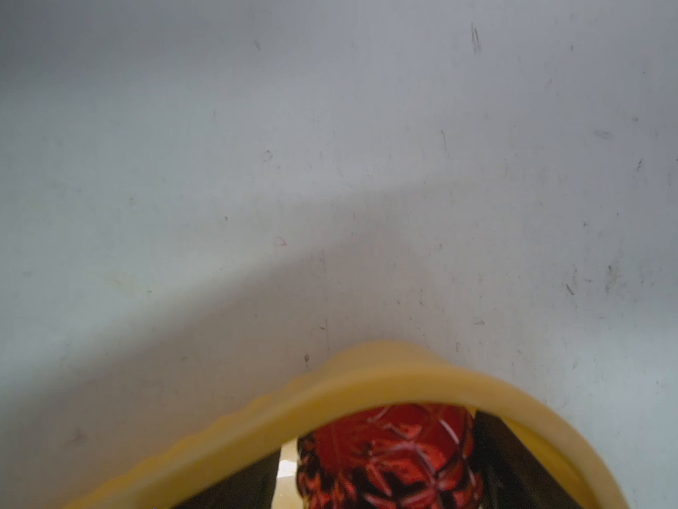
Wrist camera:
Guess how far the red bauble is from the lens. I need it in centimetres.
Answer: 7.3
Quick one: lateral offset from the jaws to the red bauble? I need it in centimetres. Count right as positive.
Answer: +0.6
